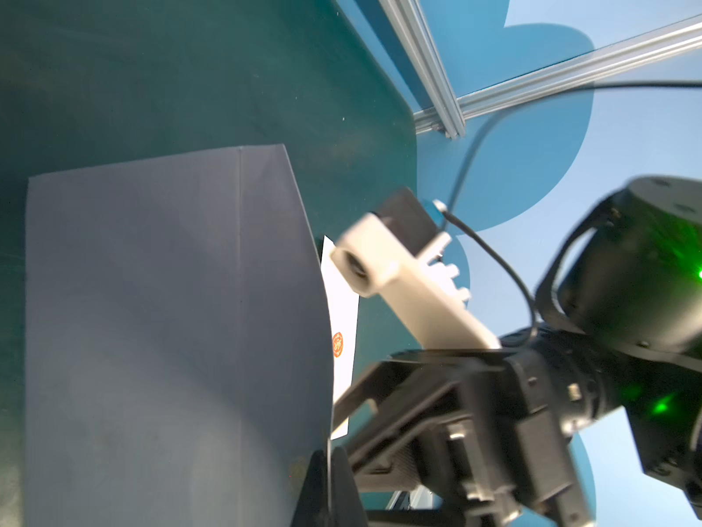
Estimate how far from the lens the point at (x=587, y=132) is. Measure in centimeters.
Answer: 60.5
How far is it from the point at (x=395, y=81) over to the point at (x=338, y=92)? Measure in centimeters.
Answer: 22.3
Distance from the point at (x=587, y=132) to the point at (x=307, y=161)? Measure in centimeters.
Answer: 57.6
